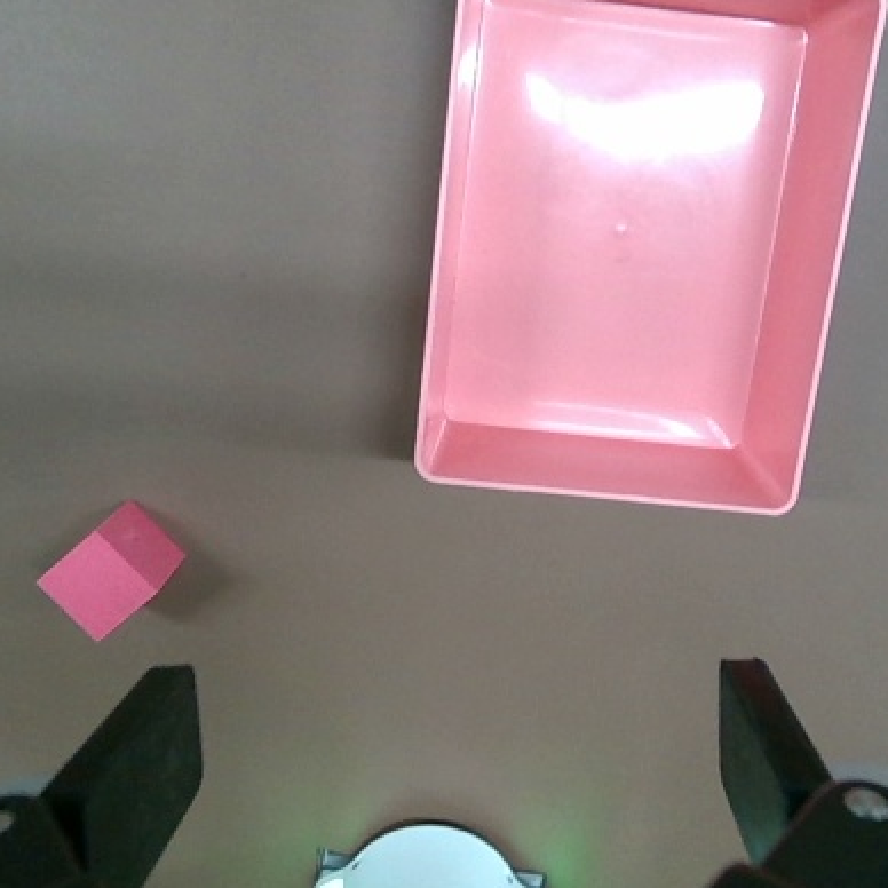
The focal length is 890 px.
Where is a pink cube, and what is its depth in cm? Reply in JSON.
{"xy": [104, 582], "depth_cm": 60.6}
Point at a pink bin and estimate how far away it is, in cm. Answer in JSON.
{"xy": [657, 113], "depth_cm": 59.9}
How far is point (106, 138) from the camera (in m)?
0.599
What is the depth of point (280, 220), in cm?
61.3
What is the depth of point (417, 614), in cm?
67.8
